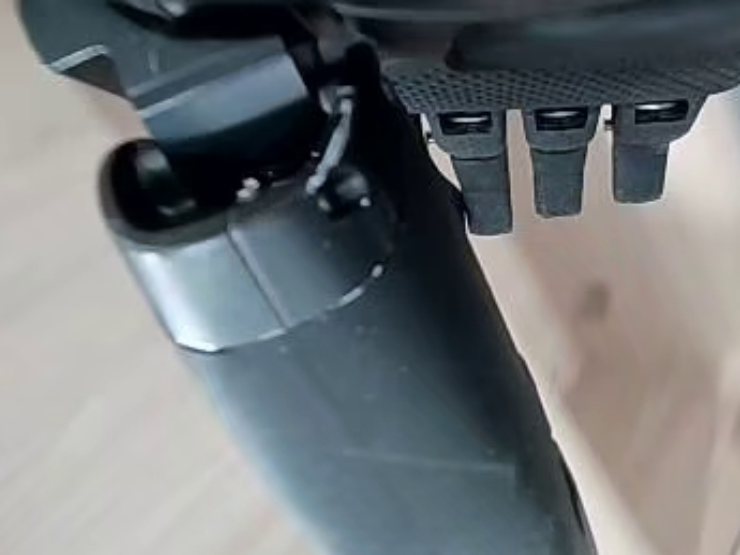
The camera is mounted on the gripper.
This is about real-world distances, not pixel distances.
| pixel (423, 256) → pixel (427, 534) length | 39 mm |
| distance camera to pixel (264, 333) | 70 mm |
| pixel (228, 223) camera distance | 65 mm |
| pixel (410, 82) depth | 73 mm |
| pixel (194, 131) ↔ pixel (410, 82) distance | 23 mm |
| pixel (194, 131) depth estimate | 67 mm |
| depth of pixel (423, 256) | 74 mm |
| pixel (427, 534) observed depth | 87 mm |
